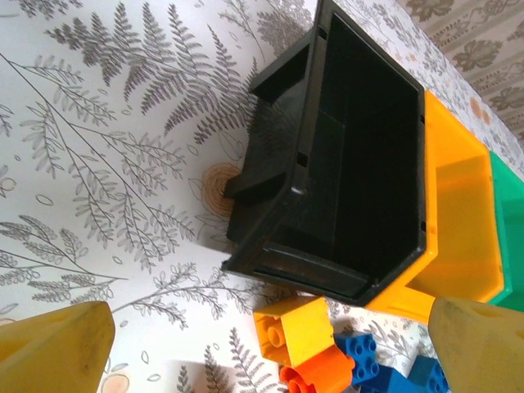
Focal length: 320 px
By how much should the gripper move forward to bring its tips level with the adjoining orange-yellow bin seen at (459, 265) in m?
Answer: Approximately 0.172 meters
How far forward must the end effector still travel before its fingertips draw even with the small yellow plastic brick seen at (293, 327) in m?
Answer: Approximately 0.071 meters
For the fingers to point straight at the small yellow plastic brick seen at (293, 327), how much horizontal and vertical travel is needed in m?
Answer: 0.016 meters right, 0.085 meters down
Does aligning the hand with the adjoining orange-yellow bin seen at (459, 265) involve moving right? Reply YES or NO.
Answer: YES
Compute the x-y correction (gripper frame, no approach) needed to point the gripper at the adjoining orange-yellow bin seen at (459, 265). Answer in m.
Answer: 0.182 meters right, 0.117 meters down
